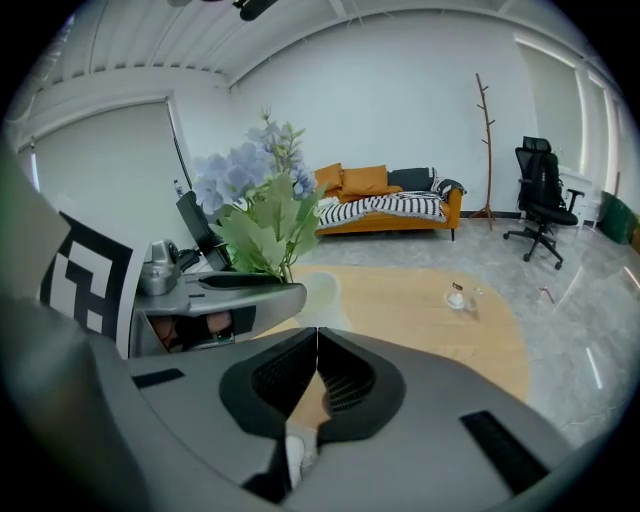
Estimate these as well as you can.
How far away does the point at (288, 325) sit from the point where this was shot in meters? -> Around 0.42 m.
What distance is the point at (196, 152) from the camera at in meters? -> The camera is 1.36 m from the point at (196, 152).
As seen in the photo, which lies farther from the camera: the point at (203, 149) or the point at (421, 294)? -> The point at (203, 149), I'd say.
